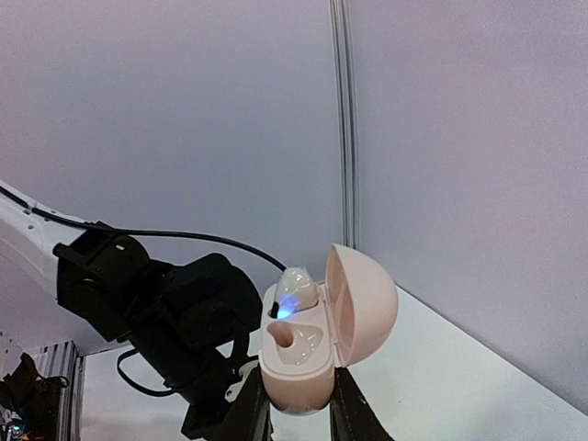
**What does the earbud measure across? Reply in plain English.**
Looks like 1.3 cm.

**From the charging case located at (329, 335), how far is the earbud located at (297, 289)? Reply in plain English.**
About 1.8 cm, straight-line.

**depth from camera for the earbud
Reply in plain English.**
It's about 9.0 cm away.

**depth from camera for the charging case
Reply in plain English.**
It's 7.9 cm away.

